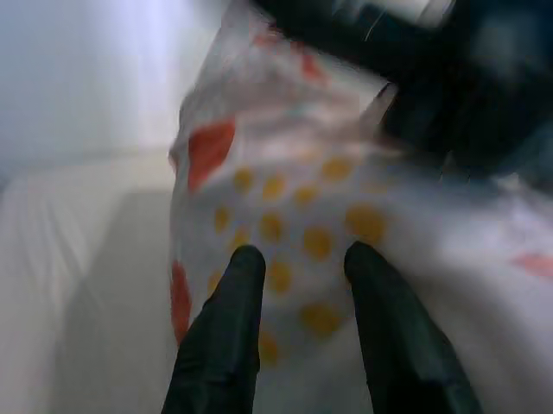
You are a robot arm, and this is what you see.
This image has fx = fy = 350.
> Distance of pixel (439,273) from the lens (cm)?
Roughly 9.1 centimeters.
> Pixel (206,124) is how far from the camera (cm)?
23.9 centimeters or so.
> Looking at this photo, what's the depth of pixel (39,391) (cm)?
I'd estimate 36.0 centimeters.
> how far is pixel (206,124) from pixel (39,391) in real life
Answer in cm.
I get 33.0 centimeters.
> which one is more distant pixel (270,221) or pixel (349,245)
Probably pixel (270,221).
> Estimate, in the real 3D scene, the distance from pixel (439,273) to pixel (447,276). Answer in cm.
~0.2 centimeters
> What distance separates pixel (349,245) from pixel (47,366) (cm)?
About 41.4 centimeters, straight-line.
